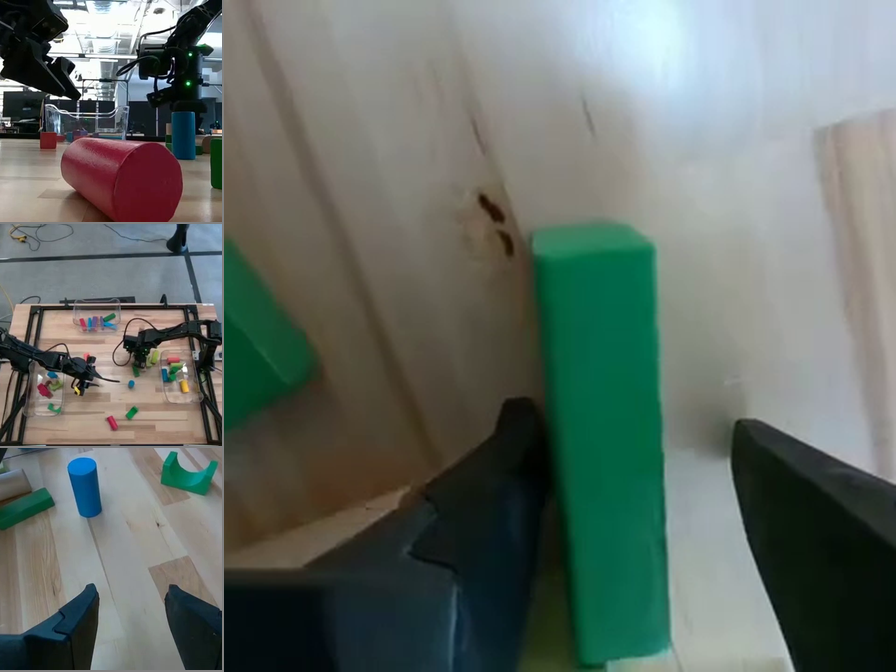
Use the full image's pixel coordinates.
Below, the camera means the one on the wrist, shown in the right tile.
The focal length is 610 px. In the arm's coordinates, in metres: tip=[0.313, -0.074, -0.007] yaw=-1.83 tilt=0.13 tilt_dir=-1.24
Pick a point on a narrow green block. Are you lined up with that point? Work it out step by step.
Narrow green block: pixel (600, 404)
Going straight down, the gripper lands at: (648, 441)
Offset right in the image ≈ -0.012 m
Offset up in the image ≈ 0.018 m
Image right, in the arm's axes = (cos(yaw), sin(yaw)) = (cos(-1.83), sin(-1.83)) = (-0.256, -0.967)
Image up, in the arm's axes = (-sin(yaw), cos(yaw)) = (0.967, -0.256)
Move = offset right * image right + offset up * image up = -0.012 * (-0.256, -0.967) + 0.018 * (0.967, -0.256) = (0.020, 0.007) m
Goal = tip + move = (0.313, -0.074) + (0.020, 0.007) = (0.333, -0.067) m
Length of the move = sqrt(0.020^2 + 0.007^2) = 0.021 m
Lined up (within 0.02 m)? 0.021 >= 0.02, so no
